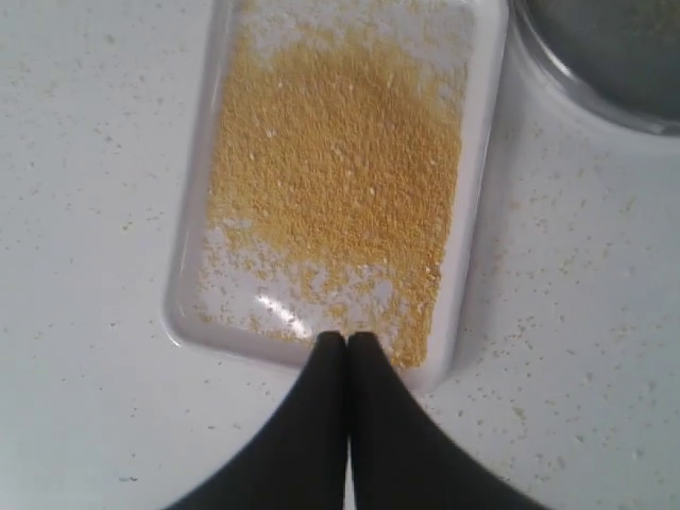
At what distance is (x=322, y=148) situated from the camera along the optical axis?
1.119 feet

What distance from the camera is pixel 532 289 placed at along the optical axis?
0.313 meters

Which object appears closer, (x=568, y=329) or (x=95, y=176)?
(x=568, y=329)

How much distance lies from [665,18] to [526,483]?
280mm

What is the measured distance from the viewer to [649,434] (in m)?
0.296

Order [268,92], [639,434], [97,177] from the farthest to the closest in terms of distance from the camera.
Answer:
1. [97,177]
2. [268,92]
3. [639,434]

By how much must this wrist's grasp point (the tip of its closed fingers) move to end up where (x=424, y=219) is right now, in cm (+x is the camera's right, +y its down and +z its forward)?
(5.2, -3.9, 20.7)

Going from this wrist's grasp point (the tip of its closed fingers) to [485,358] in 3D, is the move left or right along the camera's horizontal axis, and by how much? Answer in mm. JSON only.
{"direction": "right", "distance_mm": 87}

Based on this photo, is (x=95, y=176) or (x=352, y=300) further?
(x=95, y=176)

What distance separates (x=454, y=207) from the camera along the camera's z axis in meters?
0.322

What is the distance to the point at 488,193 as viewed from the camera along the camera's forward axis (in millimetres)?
320

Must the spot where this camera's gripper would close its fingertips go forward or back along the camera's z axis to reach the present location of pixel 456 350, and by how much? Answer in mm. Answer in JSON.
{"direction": "forward", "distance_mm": 202}

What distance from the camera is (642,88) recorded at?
30.2 centimetres

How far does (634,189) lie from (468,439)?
176 mm

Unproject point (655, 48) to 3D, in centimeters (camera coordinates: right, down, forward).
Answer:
(18.1, -10.5, 30.2)

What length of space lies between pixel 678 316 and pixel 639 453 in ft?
0.263

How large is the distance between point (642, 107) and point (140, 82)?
0.326 meters

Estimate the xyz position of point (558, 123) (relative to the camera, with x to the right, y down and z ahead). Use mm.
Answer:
(131, -64, 315)

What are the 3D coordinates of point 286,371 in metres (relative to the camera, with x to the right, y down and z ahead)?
(-0.034, 0.091, 0.342)

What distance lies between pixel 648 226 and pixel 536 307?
77 mm

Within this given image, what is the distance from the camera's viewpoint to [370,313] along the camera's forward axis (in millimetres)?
331

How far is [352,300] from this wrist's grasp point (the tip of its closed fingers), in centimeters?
21.5

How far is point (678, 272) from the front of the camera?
11.69 inches

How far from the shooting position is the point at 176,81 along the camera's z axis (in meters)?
0.371

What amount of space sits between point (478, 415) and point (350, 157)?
17.7 cm

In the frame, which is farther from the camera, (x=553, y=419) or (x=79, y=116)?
(x=79, y=116)

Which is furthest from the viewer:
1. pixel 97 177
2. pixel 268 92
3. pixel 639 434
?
pixel 97 177
